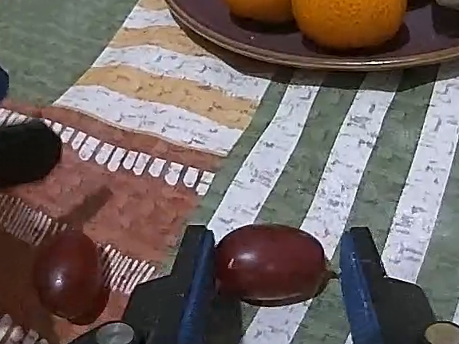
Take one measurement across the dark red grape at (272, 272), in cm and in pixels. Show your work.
Physical size ~ 2.1 cm
Endpoints: (272, 224), (272, 306)
Size in pixels = 306 - 224 = 82 px
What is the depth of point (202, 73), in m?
0.179
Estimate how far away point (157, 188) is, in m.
0.152
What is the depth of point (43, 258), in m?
0.129
